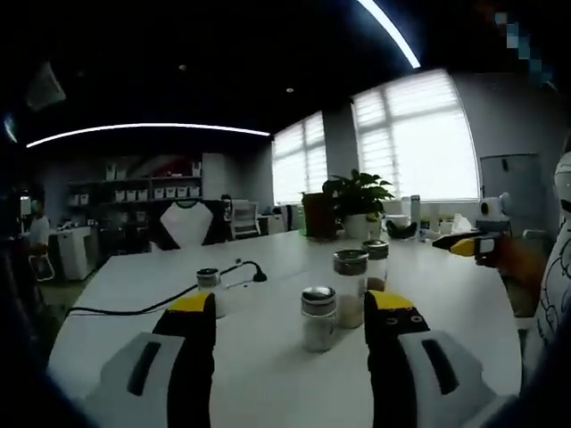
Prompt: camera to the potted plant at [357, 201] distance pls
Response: 932 mm

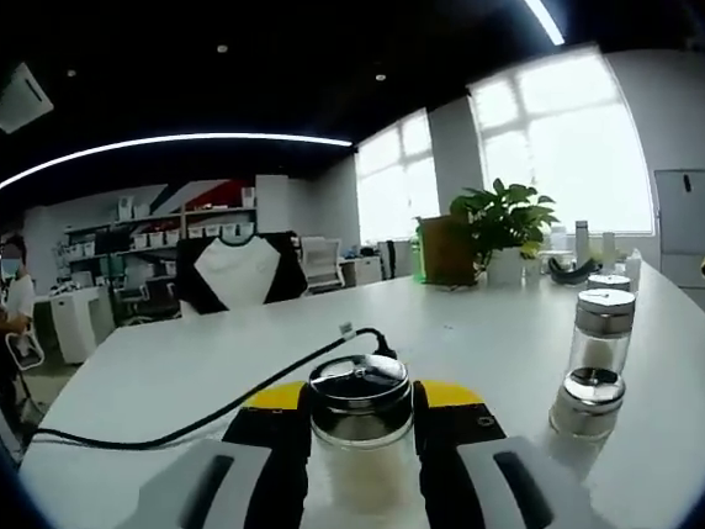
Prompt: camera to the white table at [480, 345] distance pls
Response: 361 mm

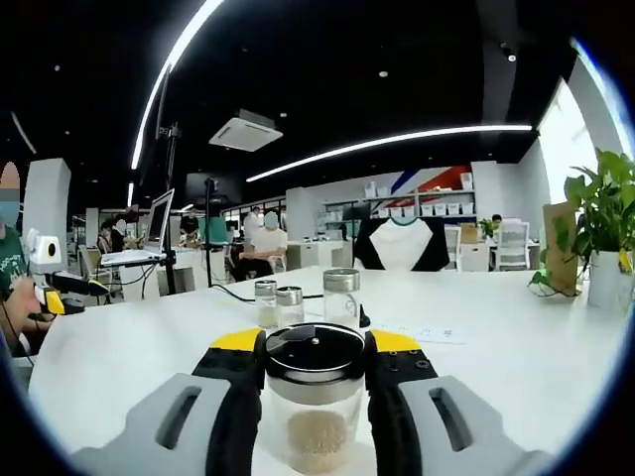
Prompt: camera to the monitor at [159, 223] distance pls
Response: 662 mm

